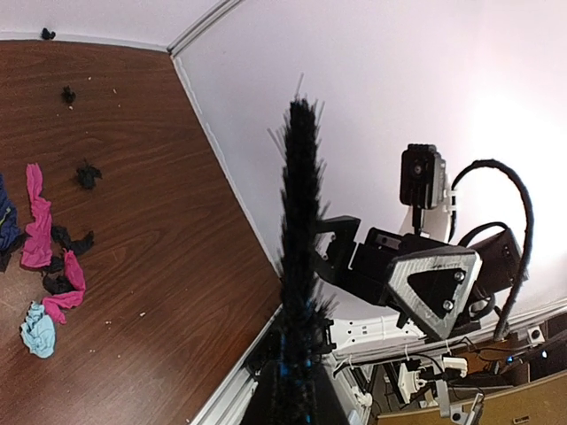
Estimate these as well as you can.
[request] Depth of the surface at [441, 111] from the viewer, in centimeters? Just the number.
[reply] 53.7
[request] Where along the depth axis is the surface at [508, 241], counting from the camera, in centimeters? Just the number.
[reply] 23.5
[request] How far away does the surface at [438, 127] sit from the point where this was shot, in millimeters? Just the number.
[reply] 550
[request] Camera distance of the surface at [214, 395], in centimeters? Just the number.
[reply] 44.3
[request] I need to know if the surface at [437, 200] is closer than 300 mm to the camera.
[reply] Yes.
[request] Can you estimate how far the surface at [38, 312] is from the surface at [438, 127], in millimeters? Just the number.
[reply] 740
